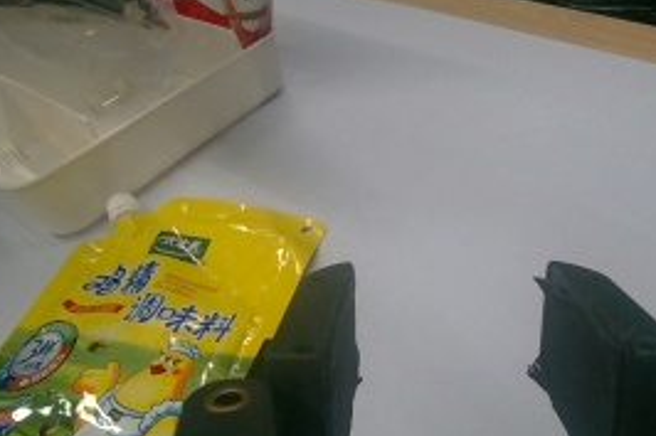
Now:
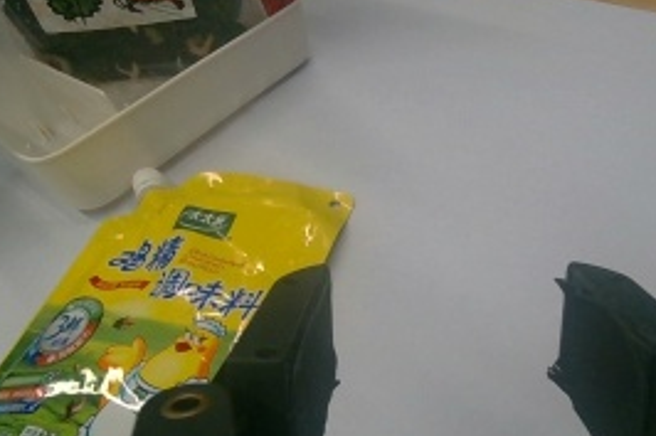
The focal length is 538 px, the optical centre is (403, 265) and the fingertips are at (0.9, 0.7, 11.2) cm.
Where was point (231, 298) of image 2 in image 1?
[205, 322]
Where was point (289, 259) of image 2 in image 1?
[262, 284]
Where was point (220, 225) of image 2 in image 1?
[195, 250]
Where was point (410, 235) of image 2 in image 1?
[379, 260]
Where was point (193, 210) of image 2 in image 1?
[168, 235]
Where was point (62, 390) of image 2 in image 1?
[35, 413]
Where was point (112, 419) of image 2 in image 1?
out of view
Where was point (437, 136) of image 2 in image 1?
[405, 165]
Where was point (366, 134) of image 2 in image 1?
[336, 162]
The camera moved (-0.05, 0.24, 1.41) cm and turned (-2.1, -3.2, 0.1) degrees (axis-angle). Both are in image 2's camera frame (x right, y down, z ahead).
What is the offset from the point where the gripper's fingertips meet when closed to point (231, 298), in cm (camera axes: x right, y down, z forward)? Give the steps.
Match in image 1: (205, 322)
Lens distortion: small
Corrected for the turn = (205, 322) rotated by (2.1, 3.2, -0.1) degrees = (239, 302)
Disparity in x = 239 − 231 = 8 px, too small to triangulate
Depth ≈ 26.9 cm
Right of the camera = (x − centre x) × depth / focal length = (231 − 403) × 26.9 / 538 = -8.6 cm
Down from the camera = (y − centre y) × depth / focal length = (298 − 265) × 26.9 / 538 = 1.6 cm
From the fingertips = (right, down, depth) − fingertips = (-8.6, 1.6, 26.9) − (0.9, 0.7, 11.2) = (-9.5, 0.9, 15.7) cm
Between the fingers? no
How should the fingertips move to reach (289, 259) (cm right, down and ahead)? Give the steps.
Match in image 1: (262, 284)
Lens distortion: small
Corrected for the turn = (262, 284) rotated by (2.1, 3.2, -0.1) degrees = (294, 264)
Disparity in x = 294 − 289 = 5 px, too small to triangulate
Depth ≈ 28.4 cm
Right of the camera = (x − centre x) × depth / focal length = (289 − 403) × 28.4 / 538 = -6.0 cm
Down from the camera = (y − centre y) × depth / focal length = (259 − 265) × 28.4 / 538 = -0.3 cm
From the fingertips = (right, down, depth) − fingertips = (-6.0, -0.3, 28.4) − (0.9, 0.7, 11.2) = (-6.9, -1.0, 17.2) cm
Between the fingers? no
